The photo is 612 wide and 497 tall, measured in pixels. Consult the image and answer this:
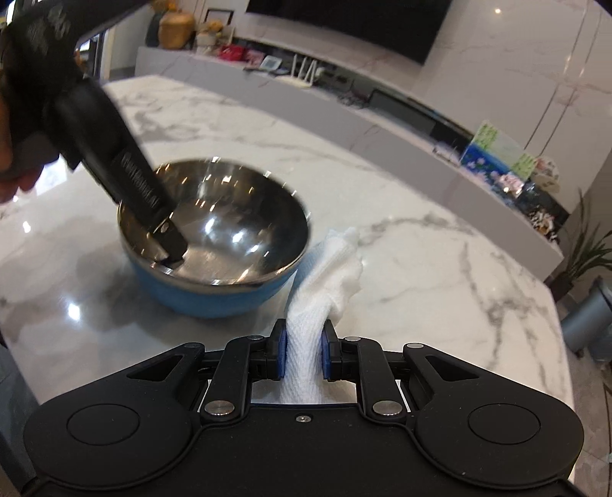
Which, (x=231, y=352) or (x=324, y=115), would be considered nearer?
(x=231, y=352)

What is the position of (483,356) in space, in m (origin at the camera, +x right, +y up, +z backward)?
(0.192, -0.106, -0.249)

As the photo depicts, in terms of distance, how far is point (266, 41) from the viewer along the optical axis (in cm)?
150.4

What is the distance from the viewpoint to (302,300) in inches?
5.49

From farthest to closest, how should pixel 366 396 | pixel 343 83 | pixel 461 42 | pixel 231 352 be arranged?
pixel 343 83 → pixel 461 42 → pixel 231 352 → pixel 366 396

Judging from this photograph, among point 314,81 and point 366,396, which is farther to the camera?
point 314,81

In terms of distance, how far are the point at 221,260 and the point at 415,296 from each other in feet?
0.646

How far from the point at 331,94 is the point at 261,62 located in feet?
1.975

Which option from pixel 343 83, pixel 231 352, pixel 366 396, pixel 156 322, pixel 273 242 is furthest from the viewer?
pixel 343 83

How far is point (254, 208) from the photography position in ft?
0.730

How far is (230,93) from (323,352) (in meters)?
1.848

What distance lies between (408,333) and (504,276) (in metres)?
0.283

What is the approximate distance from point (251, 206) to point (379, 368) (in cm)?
17.6

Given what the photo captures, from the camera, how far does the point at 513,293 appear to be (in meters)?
0.368

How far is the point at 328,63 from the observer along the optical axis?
143.2 centimetres

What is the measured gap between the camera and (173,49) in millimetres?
1670

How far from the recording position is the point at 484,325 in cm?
28.7

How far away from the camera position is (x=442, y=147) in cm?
139.1

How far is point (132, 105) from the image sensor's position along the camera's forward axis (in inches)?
16.85

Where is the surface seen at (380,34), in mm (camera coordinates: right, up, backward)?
(400, 1178, -1133)

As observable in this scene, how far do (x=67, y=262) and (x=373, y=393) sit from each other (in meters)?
0.243

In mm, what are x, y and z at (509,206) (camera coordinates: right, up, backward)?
(1022, 253, -1147)

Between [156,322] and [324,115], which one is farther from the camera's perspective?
[324,115]
